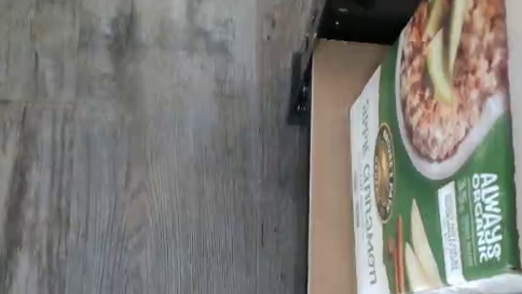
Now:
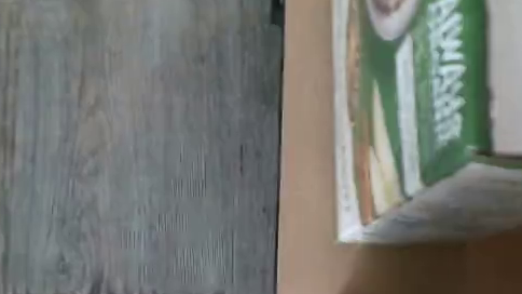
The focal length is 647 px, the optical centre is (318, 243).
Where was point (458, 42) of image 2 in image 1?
[497, 202]
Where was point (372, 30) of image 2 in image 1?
[409, 164]
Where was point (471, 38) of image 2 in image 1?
[505, 201]
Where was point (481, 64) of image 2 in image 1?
[513, 217]
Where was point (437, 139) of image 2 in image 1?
[480, 256]
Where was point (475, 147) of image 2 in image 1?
[510, 265]
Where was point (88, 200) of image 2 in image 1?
[133, 270]
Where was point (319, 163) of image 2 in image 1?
[340, 243]
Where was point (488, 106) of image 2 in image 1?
[517, 241]
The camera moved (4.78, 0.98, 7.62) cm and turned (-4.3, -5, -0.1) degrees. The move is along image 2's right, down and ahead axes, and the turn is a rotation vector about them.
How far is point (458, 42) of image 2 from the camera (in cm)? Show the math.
Same point in image 1: (497, 202)
Lens distortion: small
With the camera's turn undone = (497, 202) rotated by (4.3, 5, 0.1) degrees = (561, 151)
Parallax in y = 151 - 42 = 109 px
Pixels from centre = 151 - 243 = -92 px
Depth = (focal length * move down - pixels from centre * move ahead) / parallax = (647 * 0.98 - (-92) * 7.62) / 109 = (634.06 - (-701.04)) / 109 = 1335.1 / 109 = 12.2 cm
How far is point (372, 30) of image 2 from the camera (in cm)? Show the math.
Same point in image 1: (409, 164)
Lens distortion: small
With the camera's turn undone = (409, 164) rotated by (4.3, 5, 0.1) degrees = (469, 113)
Parallax in x = 469 - 372 = 97 px
Pixels from centre = 469 - 318 = 151 px
Depth = (focal length * move right - pixels from centre * move ahead) / parallax = (647 * 4.78 - 151 * 7.62) / 97 = (3092.66 - 1150.62) / 97 = 1942.04 / 97 = 20.0 cm
